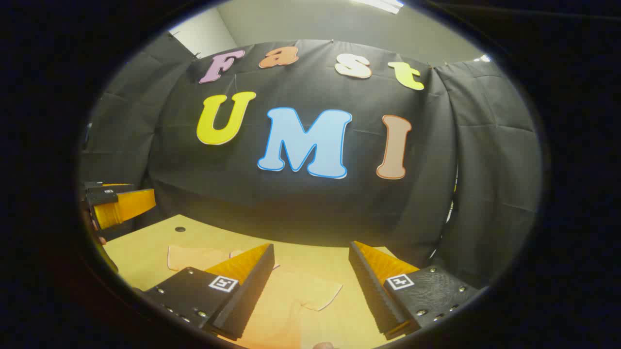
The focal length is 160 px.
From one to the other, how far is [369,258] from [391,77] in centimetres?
87.1

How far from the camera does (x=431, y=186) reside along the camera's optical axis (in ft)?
1.828

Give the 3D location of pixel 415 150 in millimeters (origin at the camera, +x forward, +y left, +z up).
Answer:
(565, -466, 145)

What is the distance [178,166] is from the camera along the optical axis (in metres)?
0.568

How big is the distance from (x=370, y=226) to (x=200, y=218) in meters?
0.800

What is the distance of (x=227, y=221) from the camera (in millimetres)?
600

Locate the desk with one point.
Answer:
(145,246)

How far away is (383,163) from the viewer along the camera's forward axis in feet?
1.868

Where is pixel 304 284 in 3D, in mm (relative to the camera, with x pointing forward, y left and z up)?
(358, 17, -358)

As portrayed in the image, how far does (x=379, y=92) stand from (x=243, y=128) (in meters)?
0.632

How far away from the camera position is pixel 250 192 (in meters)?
0.589

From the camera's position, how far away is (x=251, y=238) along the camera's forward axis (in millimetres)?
588

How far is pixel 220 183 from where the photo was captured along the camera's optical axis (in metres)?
0.587

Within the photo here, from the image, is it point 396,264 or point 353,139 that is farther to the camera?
point 353,139

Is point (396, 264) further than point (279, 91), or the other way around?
point (279, 91)

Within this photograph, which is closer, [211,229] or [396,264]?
[396,264]

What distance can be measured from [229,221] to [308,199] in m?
0.373

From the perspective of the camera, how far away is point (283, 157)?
0.579 meters
